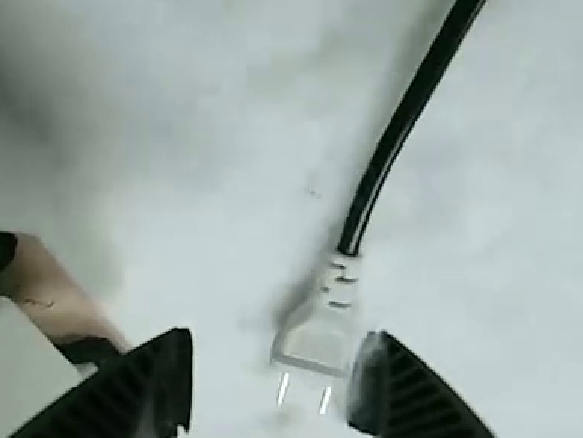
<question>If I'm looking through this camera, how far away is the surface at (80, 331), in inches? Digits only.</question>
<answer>8.0</answer>
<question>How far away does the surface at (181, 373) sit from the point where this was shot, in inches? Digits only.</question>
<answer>4.8</answer>
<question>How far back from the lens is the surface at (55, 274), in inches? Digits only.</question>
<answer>7.6</answer>
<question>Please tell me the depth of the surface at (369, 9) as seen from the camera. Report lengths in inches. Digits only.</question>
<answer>6.0</answer>
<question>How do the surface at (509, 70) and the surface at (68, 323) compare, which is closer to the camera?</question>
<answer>surface at (509, 70)</answer>
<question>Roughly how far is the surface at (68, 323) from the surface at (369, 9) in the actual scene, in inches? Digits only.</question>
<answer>4.9</answer>
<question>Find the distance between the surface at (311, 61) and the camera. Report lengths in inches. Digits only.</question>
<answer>6.2</answer>
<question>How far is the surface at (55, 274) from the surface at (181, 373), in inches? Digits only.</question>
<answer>3.4</answer>
